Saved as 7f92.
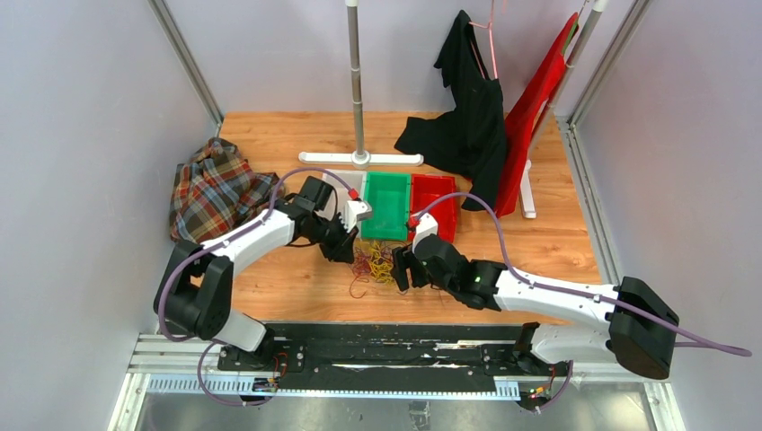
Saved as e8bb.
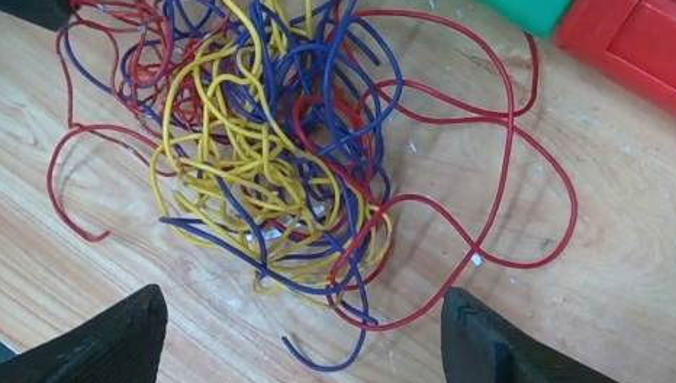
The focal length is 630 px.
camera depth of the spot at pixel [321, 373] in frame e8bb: 9 in
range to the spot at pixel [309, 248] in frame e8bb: 9 in
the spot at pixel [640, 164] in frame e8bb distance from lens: 9 in
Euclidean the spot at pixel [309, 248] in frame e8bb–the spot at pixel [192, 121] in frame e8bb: 3 in
